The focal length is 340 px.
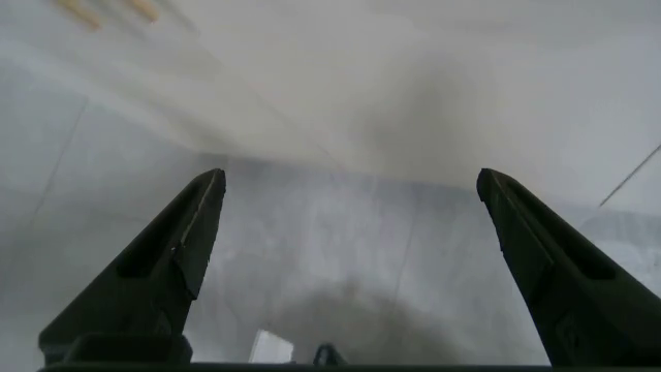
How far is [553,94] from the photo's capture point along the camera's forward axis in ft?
0.748

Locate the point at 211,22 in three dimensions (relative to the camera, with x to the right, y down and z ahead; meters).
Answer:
(-0.088, -0.122, 0.250)

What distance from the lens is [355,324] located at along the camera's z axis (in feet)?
2.312

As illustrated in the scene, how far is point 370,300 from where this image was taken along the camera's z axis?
0.706m

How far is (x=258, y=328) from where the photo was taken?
80.1 cm

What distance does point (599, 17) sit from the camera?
0.532 ft

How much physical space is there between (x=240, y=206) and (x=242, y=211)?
0.059ft

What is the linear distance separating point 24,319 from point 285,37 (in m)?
0.768

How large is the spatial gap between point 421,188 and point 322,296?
32.3 centimetres

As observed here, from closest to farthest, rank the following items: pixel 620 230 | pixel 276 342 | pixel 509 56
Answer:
pixel 509 56
pixel 620 230
pixel 276 342

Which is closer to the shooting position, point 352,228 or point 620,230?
point 620,230

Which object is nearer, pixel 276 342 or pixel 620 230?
pixel 620 230

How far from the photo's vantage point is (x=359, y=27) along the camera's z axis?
0.214 m

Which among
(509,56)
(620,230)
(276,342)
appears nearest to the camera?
(509,56)

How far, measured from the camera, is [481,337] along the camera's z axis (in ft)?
1.975

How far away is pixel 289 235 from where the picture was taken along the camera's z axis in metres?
0.841

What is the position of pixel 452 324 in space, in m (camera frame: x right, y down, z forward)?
(0.230, 0.259, 0.628)

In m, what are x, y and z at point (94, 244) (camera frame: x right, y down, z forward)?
(-0.507, 0.126, 0.724)

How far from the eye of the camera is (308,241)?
0.812 meters

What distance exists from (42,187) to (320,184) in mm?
564

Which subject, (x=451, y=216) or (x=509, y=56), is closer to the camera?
(x=509, y=56)

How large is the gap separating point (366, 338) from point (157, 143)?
0.645m

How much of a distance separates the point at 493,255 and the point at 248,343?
0.582m
